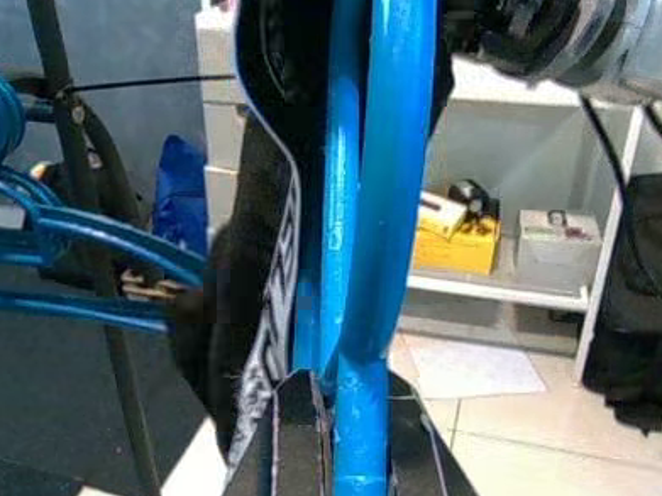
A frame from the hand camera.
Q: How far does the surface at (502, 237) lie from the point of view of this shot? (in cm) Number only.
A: 168.3
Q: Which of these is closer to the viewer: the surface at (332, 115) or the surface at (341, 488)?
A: surface at (341, 488)
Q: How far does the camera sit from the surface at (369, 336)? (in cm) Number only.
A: 8.2
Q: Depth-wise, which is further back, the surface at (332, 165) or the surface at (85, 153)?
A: surface at (85, 153)
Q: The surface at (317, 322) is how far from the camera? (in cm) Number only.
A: 11.6
